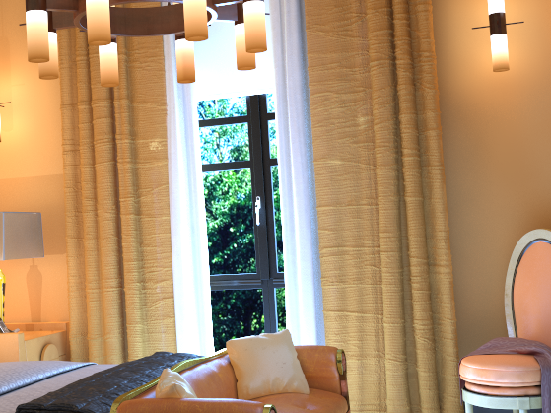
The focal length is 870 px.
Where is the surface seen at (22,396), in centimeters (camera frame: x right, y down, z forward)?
(-110, 83, 373)

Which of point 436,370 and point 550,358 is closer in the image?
point 550,358

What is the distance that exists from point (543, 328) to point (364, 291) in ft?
3.27

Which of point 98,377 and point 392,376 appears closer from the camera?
point 98,377

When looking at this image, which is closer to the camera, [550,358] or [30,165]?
[550,358]

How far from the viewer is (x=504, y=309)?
5.15 meters

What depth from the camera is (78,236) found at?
18.5 ft

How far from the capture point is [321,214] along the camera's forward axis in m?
5.28

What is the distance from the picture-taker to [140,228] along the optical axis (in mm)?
5560

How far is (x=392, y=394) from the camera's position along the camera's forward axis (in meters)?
5.07

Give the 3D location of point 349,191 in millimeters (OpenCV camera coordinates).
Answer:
(433, -88, 5239)

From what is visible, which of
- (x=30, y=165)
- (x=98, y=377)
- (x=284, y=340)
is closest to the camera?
(x=98, y=377)

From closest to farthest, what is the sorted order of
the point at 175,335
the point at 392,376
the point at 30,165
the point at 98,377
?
the point at 98,377, the point at 392,376, the point at 175,335, the point at 30,165

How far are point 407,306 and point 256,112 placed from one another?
1.61 m

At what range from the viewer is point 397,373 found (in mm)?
5062

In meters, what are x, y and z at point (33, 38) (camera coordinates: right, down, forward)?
(-0.96, -0.67, 3.40)

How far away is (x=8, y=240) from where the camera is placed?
5231 mm

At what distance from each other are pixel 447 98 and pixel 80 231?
8.06ft

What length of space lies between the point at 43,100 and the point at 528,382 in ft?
11.7

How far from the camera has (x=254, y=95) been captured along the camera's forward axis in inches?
227

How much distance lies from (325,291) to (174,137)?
134 centimetres

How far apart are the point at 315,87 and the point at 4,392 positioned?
2.56m

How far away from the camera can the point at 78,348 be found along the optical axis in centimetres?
561
